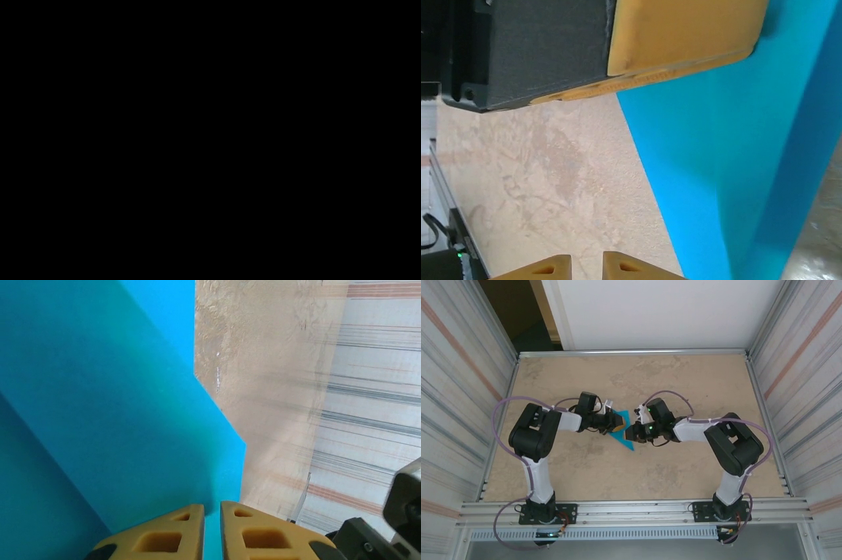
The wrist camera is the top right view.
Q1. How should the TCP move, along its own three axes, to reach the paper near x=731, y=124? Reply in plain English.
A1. Approximately 5.0 centimeters to the right, 3.3 centimeters up and 3.4 centimeters forward.

